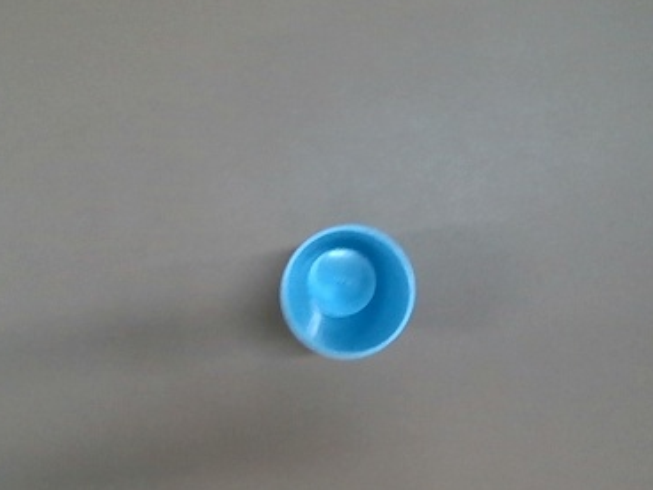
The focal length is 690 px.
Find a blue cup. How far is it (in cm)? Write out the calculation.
Location: (346, 295)
Opposite edges: (281, 292), (414, 292)
Size in the image = 414 - 281 = 133 px
Real size ≈ 9.6 cm
Depth = focal length * real size / size in the image = 690 * 9.6 / 133 = 49.8 cm
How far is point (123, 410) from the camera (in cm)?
55.3
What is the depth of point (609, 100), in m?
0.52
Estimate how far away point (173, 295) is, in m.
0.54
